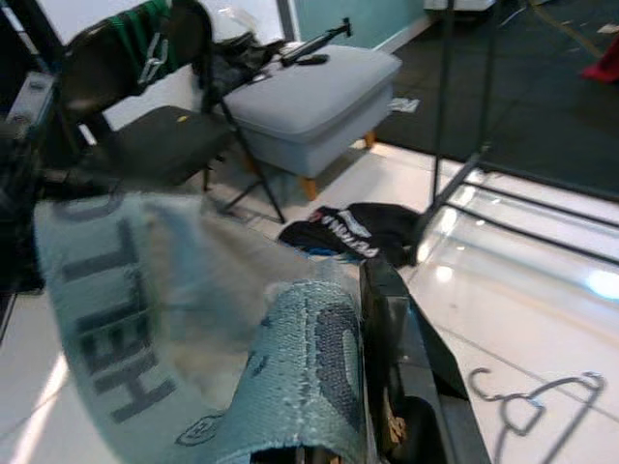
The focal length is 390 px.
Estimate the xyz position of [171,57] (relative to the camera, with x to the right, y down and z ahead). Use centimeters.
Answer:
(-30.7, -37.8, 86.9)

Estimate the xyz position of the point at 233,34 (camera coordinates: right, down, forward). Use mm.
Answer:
(-243, -617, 1247)

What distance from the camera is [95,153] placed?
105.5 centimetres

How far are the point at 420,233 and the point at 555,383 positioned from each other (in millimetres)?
422

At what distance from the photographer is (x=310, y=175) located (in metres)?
1.18

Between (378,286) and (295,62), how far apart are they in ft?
4.42

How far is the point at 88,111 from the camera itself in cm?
82.6

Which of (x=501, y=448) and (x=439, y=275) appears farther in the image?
(x=439, y=275)

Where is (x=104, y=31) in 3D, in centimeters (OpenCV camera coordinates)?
(-38.8, -37.2, 74.0)

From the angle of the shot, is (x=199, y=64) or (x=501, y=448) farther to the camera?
(x=199, y=64)

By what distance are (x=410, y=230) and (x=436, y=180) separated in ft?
0.60

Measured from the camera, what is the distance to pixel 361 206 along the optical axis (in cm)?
119.1

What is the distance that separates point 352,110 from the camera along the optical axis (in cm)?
116.2

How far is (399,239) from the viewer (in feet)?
3.53

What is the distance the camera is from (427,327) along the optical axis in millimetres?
71

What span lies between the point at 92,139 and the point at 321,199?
0.73 metres

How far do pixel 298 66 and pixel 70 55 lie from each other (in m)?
0.72

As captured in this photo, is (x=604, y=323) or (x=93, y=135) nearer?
(x=604, y=323)

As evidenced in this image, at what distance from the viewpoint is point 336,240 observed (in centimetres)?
112.8

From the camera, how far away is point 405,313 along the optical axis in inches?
2.67

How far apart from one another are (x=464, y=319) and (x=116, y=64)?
940 mm
